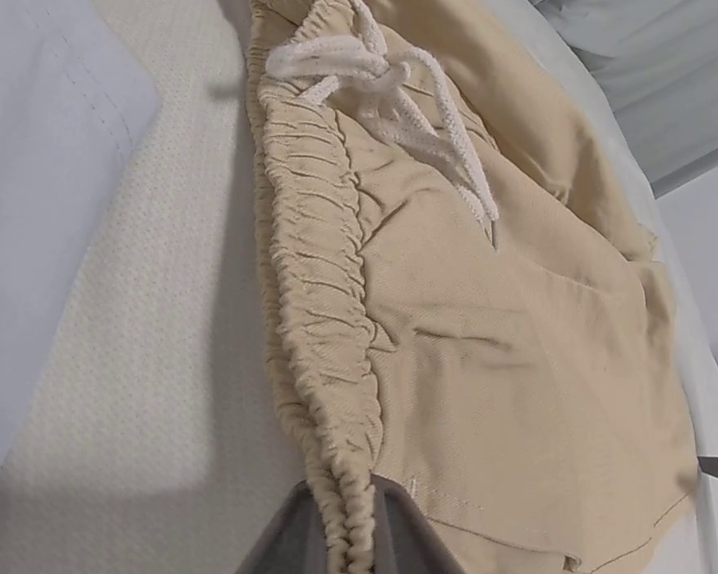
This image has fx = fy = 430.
For this image, determine the depth of pixel [103, 428].

7 centimetres

Is pixel [485, 244] less than 7 centimetres away from where the picture was taken?

No

depth from camera for pixel [154, 567]

7 centimetres

Depth check: which is nearer the camera, pixel [104, 544] or pixel [131, 98]?

Pixel [104, 544]

depth of pixel [20, 246]

6 centimetres

Calculate the distance from pixel [20, 246] to pixel [154, 567].

6 centimetres

How far does the camera sit from pixel [215, 549]?

8 centimetres

